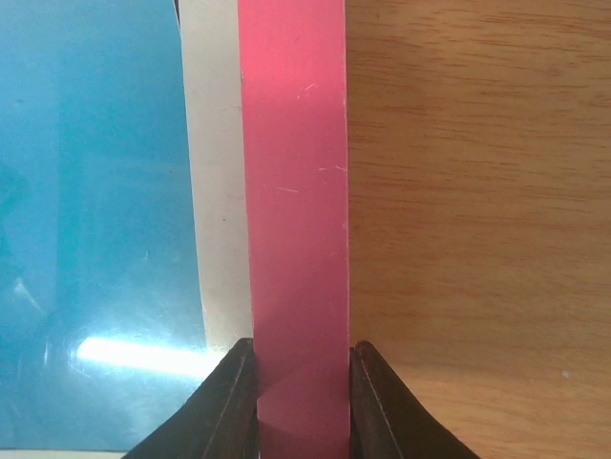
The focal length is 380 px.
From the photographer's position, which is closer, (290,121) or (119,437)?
(290,121)

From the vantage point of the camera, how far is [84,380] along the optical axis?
4.48 inches

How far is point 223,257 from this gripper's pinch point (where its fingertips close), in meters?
0.035

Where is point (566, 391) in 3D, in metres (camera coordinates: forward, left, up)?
(0.109, -0.078, -0.048)

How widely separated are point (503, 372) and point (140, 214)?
11.5 cm

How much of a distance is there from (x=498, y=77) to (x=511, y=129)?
14mm

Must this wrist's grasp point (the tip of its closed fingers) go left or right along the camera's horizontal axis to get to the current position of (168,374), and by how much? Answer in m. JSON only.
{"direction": "left", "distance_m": 0.041}

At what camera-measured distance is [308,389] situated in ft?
0.265

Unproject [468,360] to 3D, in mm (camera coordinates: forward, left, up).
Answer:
(110, -49, -39)

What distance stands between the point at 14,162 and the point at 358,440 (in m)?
0.117

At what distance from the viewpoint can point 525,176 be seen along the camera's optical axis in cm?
10.1

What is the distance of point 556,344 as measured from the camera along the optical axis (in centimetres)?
10.7

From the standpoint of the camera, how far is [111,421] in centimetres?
11.5

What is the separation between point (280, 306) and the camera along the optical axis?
0.079 m

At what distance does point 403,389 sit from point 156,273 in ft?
0.245

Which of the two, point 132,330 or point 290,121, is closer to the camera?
point 290,121

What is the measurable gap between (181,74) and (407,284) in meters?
0.084

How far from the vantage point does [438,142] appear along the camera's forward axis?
0.101 meters

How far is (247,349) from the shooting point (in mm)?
83

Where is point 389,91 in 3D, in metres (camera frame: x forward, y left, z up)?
(0.100, -0.023, 0.036)

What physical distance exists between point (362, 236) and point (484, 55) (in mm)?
57

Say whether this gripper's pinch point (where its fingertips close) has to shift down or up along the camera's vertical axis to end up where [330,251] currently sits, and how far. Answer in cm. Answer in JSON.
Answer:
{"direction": "up", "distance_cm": 2.9}

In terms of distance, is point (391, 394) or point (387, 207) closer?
point (391, 394)

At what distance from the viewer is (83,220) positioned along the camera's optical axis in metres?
0.107

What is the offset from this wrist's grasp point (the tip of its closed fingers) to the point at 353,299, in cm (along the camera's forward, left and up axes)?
(1.4, -1.4, 1.3)
